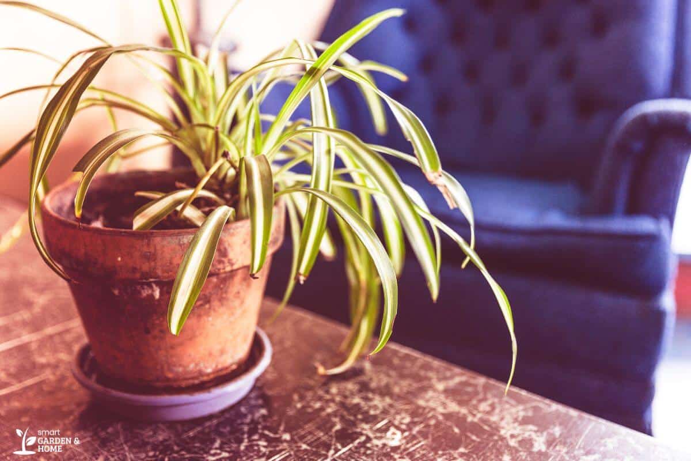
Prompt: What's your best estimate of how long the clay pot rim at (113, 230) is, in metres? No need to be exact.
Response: About 0.15 m.

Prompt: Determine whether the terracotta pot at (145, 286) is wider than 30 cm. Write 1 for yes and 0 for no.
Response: 0

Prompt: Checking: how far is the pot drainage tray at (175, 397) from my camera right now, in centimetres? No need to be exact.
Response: It's about 60 cm away.

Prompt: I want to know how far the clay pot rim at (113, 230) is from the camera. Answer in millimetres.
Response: Looks like 550 mm.

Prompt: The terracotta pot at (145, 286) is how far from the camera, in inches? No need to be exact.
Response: Estimated at 22 in.

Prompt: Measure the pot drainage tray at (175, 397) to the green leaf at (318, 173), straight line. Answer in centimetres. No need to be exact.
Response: Roughly 18 cm in a straight line.

